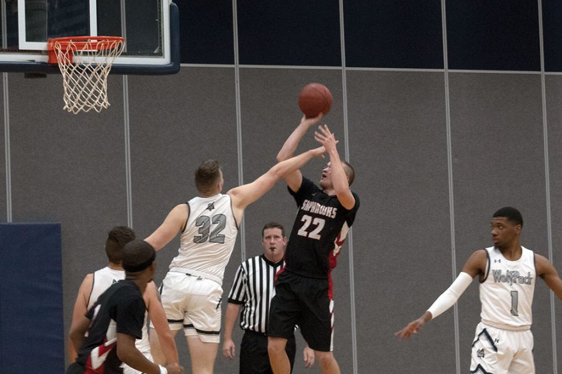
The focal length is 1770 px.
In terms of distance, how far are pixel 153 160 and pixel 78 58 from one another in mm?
5256

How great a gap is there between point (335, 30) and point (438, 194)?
105 inches

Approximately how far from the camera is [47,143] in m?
21.0

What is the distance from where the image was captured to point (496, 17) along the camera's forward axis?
2522 centimetres

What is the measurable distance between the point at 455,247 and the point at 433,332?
1211 millimetres

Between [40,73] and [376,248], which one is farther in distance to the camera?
[376,248]

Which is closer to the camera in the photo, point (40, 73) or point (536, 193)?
point (40, 73)

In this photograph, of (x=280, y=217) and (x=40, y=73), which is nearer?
(x=40, y=73)

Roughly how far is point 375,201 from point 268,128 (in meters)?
1.86

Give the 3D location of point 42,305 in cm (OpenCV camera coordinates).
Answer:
(-272, 134, 2019)

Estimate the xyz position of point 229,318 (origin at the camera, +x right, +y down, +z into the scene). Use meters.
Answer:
(-0.49, 1.26, 17.03)

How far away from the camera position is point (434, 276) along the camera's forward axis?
2386 cm

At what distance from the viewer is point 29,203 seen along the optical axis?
68.0 ft

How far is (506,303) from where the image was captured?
1448 cm

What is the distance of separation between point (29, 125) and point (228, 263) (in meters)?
3.01

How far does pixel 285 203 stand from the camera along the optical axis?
22.9 meters

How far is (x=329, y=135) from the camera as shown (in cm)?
1418

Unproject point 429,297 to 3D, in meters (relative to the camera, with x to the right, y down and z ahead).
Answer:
(2.00, 1.48, 23.80)

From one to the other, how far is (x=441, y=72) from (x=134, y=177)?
5127 millimetres

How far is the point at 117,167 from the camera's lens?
21516 mm

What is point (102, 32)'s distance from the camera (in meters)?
17.5
